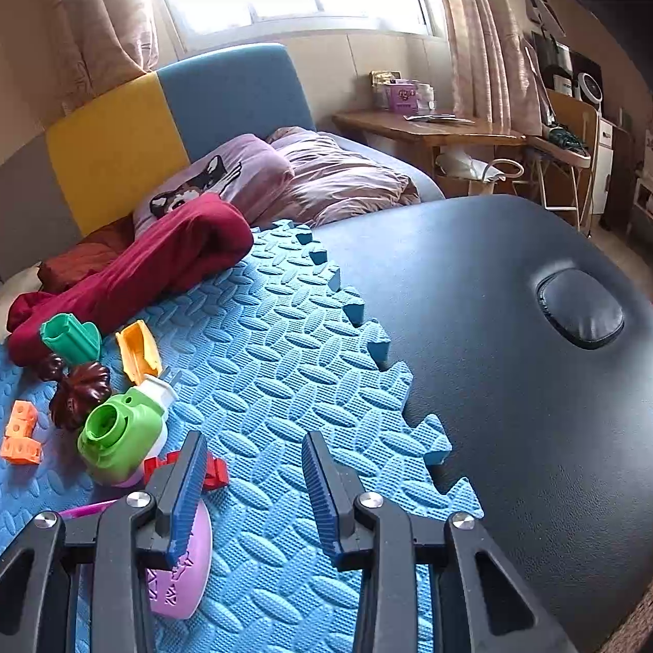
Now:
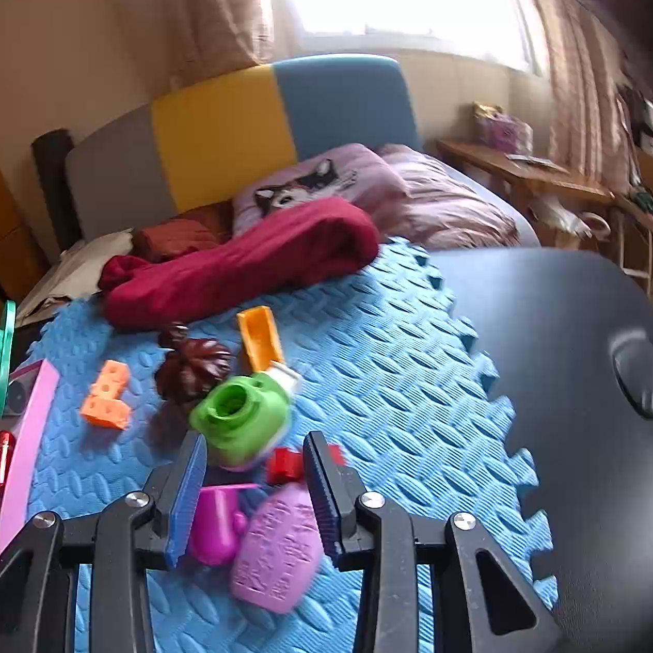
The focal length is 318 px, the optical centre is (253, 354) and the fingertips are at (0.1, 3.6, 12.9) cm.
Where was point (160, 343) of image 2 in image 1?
[41, 377]
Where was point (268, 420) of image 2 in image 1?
[142, 434]
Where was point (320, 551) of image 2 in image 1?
[206, 554]
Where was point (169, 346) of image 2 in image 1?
[51, 378]
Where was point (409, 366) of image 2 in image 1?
[287, 351]
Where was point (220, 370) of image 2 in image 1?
[99, 393]
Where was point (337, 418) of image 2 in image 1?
[216, 418]
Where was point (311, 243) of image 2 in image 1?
[176, 248]
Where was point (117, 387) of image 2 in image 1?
[26, 425]
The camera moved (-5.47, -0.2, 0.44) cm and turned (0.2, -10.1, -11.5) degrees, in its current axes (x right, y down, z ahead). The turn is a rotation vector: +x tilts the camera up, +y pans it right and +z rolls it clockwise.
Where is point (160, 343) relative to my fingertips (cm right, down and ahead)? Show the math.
Same point in image 1: (41, 377)
Lens distortion: too large to triangulate
Estimated depth: about 21.9 cm
Right of the camera: about -6.6 cm
Down from the camera: about -0.8 cm
From the fingertips = (right, down, depth) - fingertips = (-6.6, -0.8, 21.9) - (0.1, 3.6, 12.9) = (-6.7, -4.4, 9.0) cm
Between the fingers? no
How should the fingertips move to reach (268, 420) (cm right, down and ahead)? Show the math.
Same point in image 1: (142, 434)
Lens distortion: too large to triangulate
Estimated depth: about 18.8 cm
Right of the camera = (x - centre x) * depth / focal length = (268 - 253) * 18.8 / 318 = 0.9 cm
Down from the camera = (y - centre y) * depth / focal length = (420 - 354) * 18.8 / 318 = 3.9 cm
From the fingertips = (right, down, depth) - fingertips = (0.9, 3.9, 18.8) - (0.1, 3.6, 12.9) = (0.8, 0.3, 5.9) cm
Between the fingers? no
